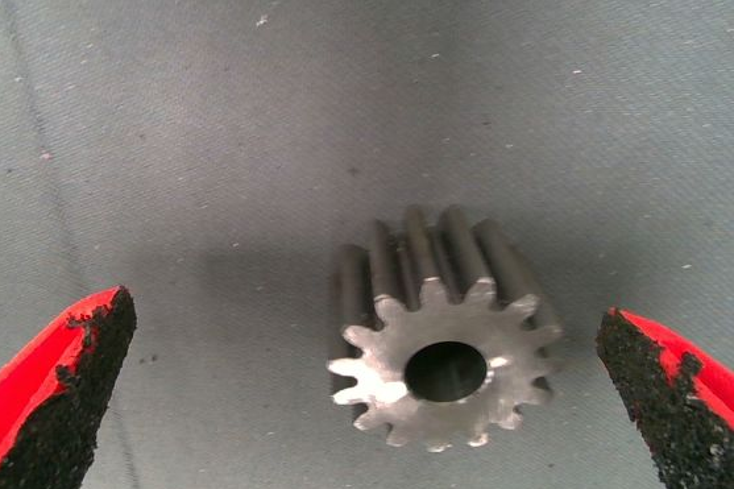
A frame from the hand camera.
Q: What's the range from the camera to the gear in inches? A rough figure will do. Don't use digits.
A: Four inches
Q: I want to know how far the mat is from the camera. I need it in inches. A rough figure will do. Don't use digits.
A: Four inches
Q: Does the gear stretch wider than 0.9 inches? Reply YES or NO.
A: YES
